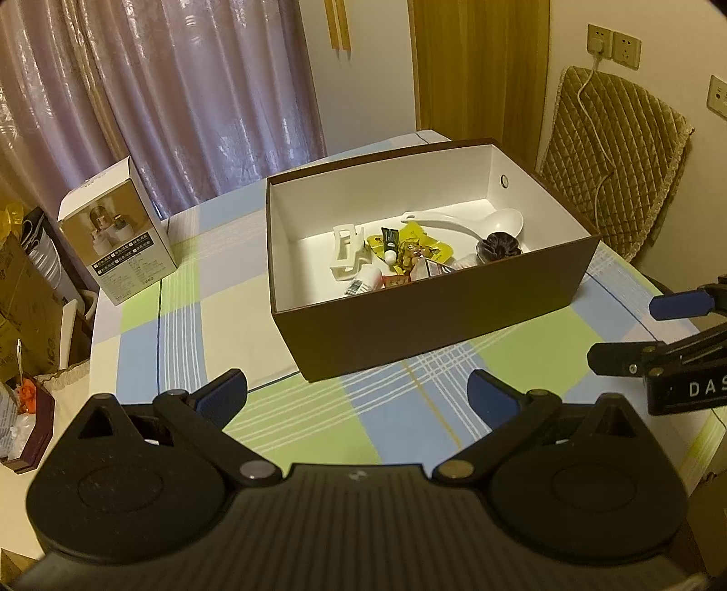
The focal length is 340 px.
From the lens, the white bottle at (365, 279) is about 40.5 cm away.
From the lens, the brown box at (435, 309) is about 30.6 cm away.
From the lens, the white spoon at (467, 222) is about 47.4 cm away.
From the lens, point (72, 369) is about 71.5 cm away.
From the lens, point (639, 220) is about 63.6 cm away.
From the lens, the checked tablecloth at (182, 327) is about 42.3 cm away.
